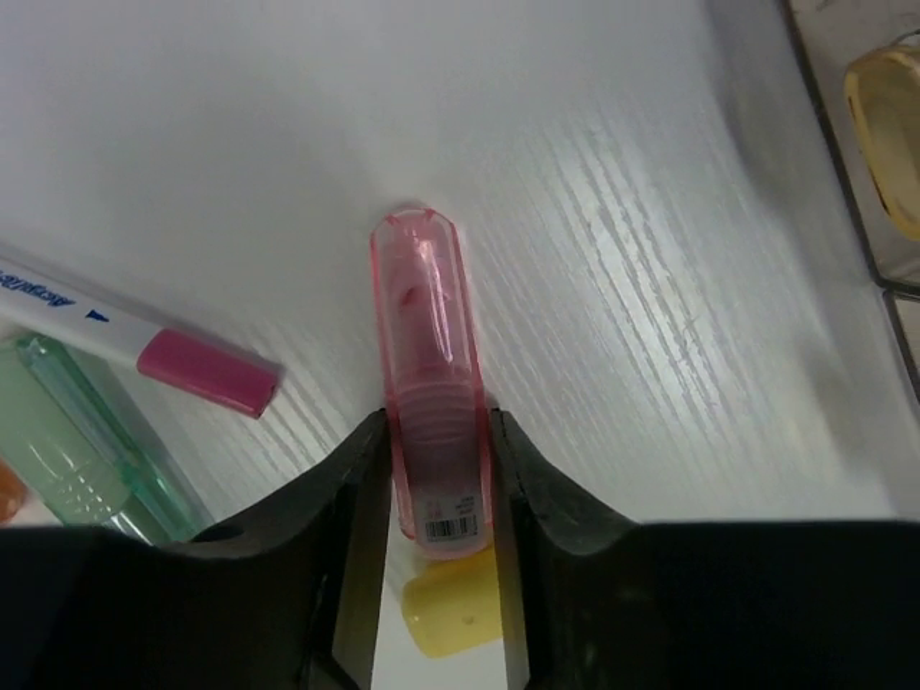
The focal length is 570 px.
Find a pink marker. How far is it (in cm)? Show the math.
Pixel: (433, 380)
Edge pixels: (415, 208), (452, 557)
Span in the image = √((452 - 415)² + (557 - 208)²) = 351 px
Actual span ≈ 8.7 cm
Depth = focal length · actual span / span in the image = 570 · 8.7 / 351 = 14.1 cm
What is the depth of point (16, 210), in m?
0.13
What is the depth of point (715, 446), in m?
0.16
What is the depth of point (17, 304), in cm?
13.1
